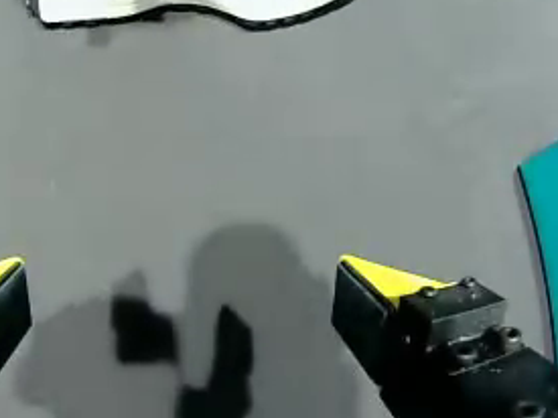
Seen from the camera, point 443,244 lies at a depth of 29.8 cm.
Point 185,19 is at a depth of 29.1 cm.
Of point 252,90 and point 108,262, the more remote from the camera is point 252,90.
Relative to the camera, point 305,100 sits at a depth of 29.7 cm.
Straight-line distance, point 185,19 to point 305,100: 10.8 cm.
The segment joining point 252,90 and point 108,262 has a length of 15.0 cm.
